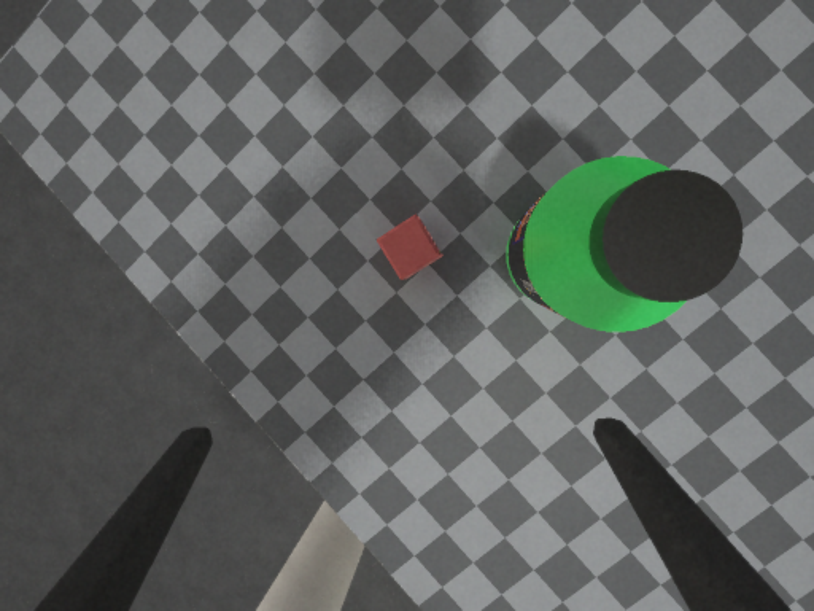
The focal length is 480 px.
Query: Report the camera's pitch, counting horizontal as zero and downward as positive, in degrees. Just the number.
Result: 81
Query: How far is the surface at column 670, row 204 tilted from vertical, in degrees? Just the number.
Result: 90
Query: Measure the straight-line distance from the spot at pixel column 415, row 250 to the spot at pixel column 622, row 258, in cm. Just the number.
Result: 12.4
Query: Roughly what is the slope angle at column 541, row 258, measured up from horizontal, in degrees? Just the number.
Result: 62
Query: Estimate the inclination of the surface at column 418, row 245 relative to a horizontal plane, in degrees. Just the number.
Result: 1
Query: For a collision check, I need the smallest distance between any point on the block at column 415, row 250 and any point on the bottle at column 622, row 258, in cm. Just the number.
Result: 3.1
